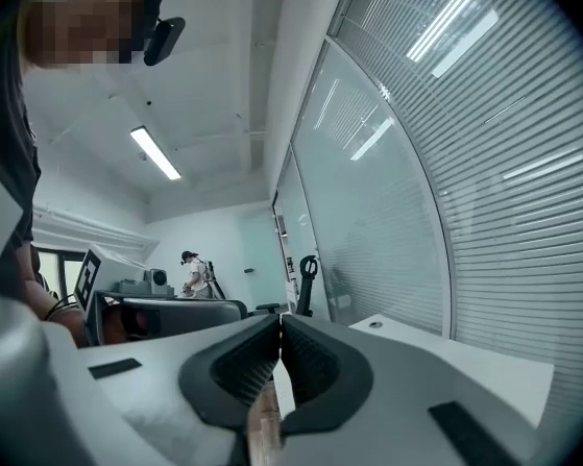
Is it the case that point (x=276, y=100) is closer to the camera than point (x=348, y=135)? No
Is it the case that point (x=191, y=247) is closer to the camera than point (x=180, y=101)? No
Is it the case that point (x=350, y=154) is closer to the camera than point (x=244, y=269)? Yes
